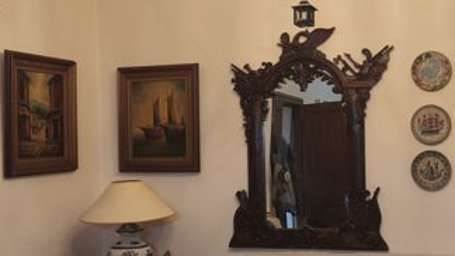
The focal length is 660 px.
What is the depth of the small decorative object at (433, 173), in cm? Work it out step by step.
Opposite edges: (431, 149), (431, 192)
Real size ≈ 23.2 cm
Size in the image = 192 − 149 = 43 px
Distance from the camera = focal length × real size ÷ size in the image = 660 × 23.2 ÷ 43 = 356.1 cm
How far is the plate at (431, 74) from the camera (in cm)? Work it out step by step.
Opposite edges: (431, 50), (431, 92)
Real size ≈ 22.3 cm
Size in the image = 92 − 50 = 42 px
Distance from the camera = focal length × real size ÷ size in the image = 660 × 22.3 ÷ 42 = 350.4 cm
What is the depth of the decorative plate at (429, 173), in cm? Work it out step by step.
Opposite edges: (431, 149), (431, 192)
Real size ≈ 23.2 cm
Size in the image = 192 − 149 = 43 px
Distance from the camera = focal length × real size ÷ size in the image = 660 × 23.2 ÷ 43 = 356.1 cm
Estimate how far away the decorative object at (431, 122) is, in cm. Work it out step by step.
Opposite edges: (430, 104), (430, 146)
Real size ≈ 22.4 cm
Size in the image = 146 − 104 = 42 px
Distance from the camera = focal length × real size ÷ size in the image = 660 × 22.4 ÷ 42 = 352.0 cm
